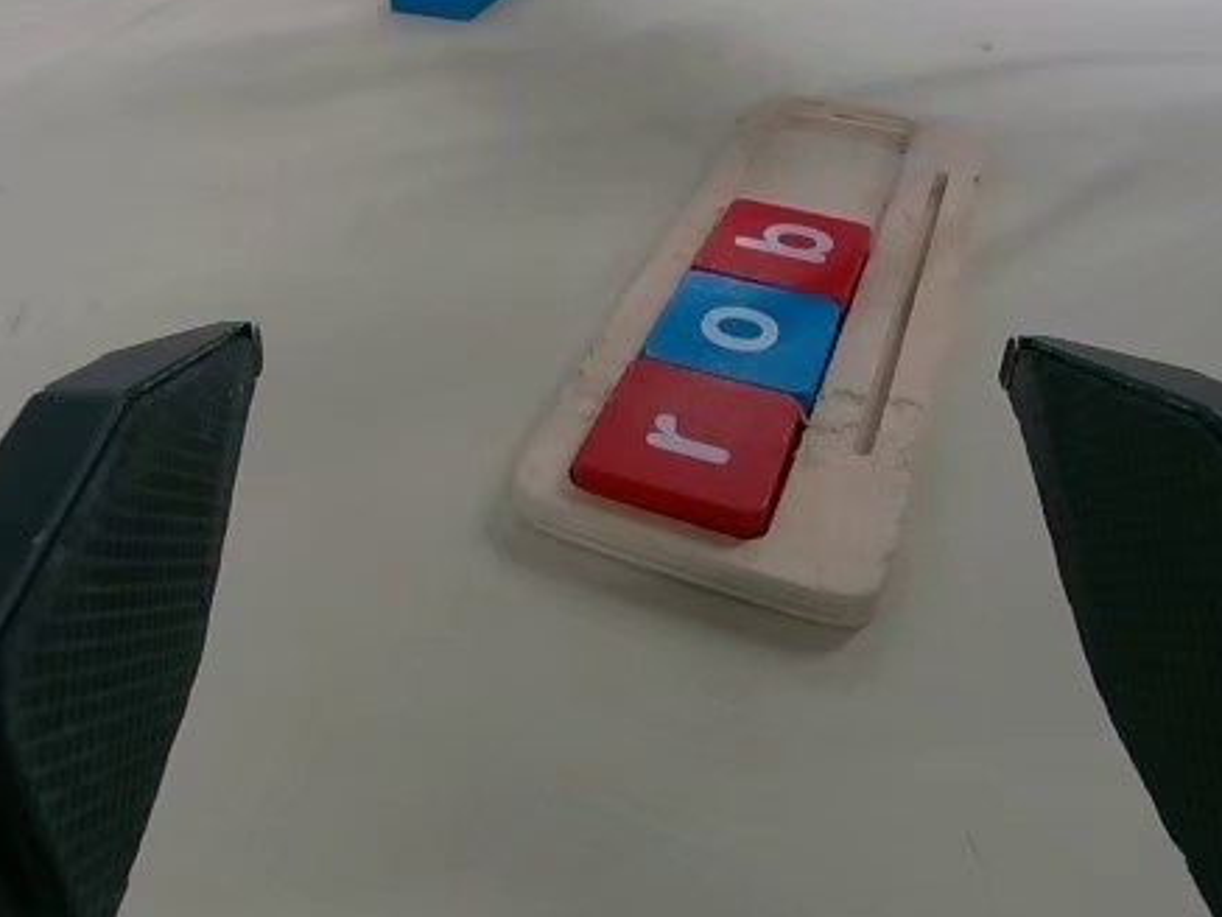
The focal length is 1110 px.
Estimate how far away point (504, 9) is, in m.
0.38
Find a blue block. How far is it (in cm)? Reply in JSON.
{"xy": [728, 328], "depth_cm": 20.5}
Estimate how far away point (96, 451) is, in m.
0.07
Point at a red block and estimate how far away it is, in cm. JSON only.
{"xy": [683, 445], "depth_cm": 17.4}
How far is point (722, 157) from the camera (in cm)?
26.9
